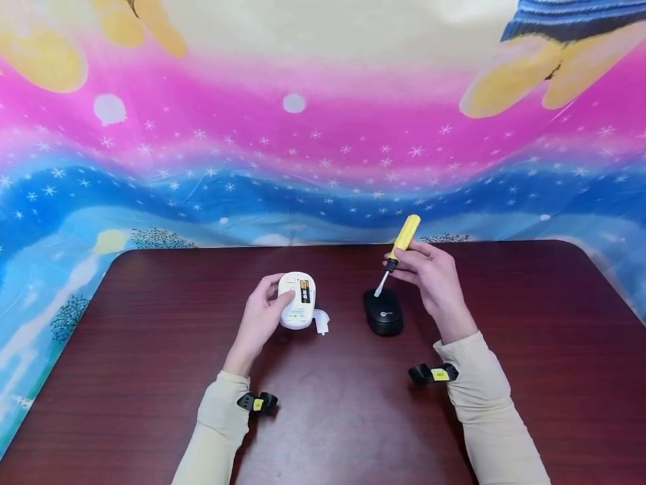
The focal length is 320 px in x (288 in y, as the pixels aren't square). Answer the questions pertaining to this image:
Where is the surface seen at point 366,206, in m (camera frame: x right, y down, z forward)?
(0.072, -0.069, 0.549)

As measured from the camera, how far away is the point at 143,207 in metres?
0.56

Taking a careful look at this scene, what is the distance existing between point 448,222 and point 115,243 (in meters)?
0.70

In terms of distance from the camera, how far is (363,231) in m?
0.65

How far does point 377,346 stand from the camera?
549 millimetres

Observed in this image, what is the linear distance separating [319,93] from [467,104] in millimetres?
168

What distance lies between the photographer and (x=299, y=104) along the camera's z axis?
376 millimetres

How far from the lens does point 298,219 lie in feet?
2.10

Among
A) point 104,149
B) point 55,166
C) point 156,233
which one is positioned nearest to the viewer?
point 104,149

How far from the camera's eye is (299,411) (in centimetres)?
47.0

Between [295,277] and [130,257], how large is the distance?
0.43m

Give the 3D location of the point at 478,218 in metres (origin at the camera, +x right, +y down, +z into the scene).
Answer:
(0.308, -0.054, 0.666)

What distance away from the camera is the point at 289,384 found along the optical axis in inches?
19.51

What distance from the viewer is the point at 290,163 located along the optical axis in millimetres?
470

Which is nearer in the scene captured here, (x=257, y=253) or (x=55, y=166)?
(x=55, y=166)

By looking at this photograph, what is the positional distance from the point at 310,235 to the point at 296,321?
0.25m

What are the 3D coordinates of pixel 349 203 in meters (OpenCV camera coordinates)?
(0.043, -0.073, 0.541)

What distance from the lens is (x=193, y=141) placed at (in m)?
0.48

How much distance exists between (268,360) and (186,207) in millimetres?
325

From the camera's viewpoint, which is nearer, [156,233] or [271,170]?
[271,170]

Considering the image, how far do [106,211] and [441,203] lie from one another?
2.044ft

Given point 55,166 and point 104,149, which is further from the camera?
point 55,166

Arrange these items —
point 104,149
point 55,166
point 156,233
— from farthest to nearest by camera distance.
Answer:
point 156,233, point 55,166, point 104,149
